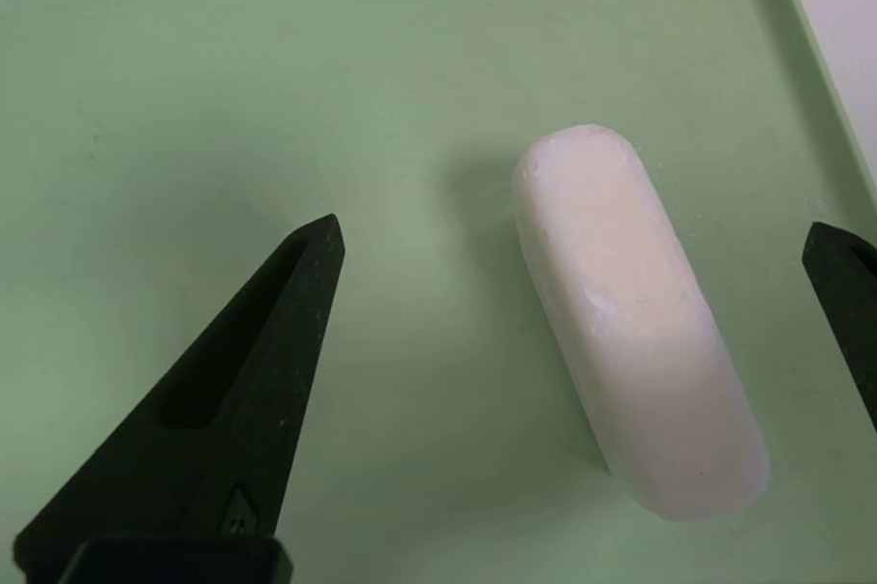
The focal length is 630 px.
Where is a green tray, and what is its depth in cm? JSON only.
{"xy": [208, 73], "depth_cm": 19.5}
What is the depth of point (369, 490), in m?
0.17
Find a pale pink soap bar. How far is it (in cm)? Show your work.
Position in the image: (664, 402)
Edges: (553, 134), (712, 516)
Span in pixels = sqrt((712 - 553)^2 + (516 - 134)^2) = 414 px
Actual span: about 8.5 cm
Depth = focal length * actual span / span in pixels = 630 * 8.5 / 414 = 12.9 cm
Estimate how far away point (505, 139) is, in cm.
19.7
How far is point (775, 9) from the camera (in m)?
0.21
